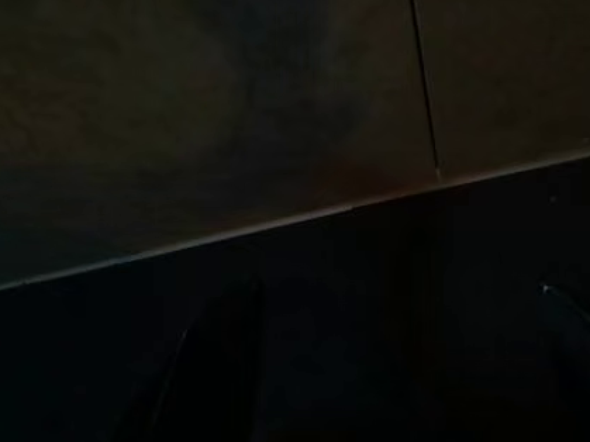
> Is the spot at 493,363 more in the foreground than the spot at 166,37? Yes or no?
no
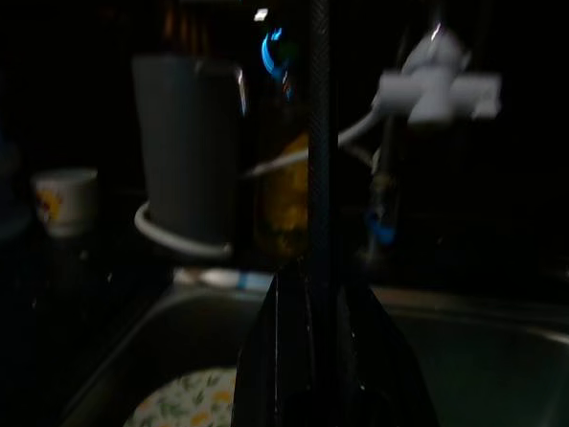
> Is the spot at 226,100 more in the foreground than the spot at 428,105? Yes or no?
no
